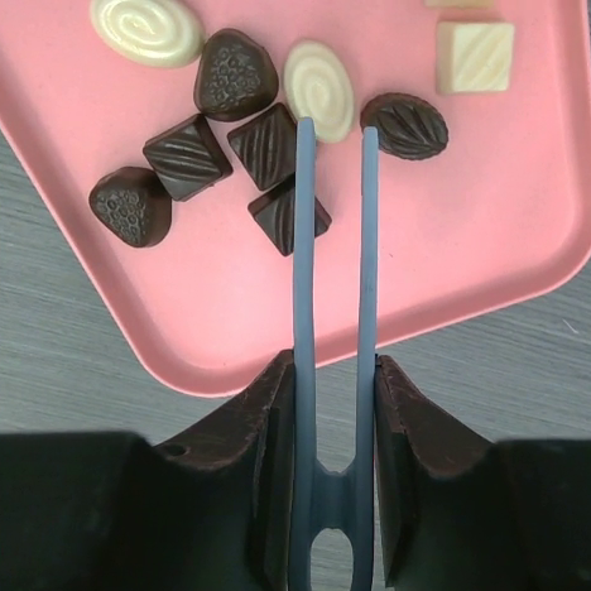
please estimate depth for the cream-white chocolate near (x=155, y=32)
Use a full sentence. From the lens, the cream-white chocolate near (x=155, y=32) is about 17.0 centimeters away.
please estimate depth for the pink tray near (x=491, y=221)
Use a full sentence. From the lens, the pink tray is about 22.4 centimeters away.
right of the claw: the pink tray? Yep
Please say if the cream-white chocolate near (x=155, y=32) is on the left or right of the tool. Use a full sentence. Horizontally, the cream-white chocolate near (x=155, y=32) is offset from the gripper to the left.
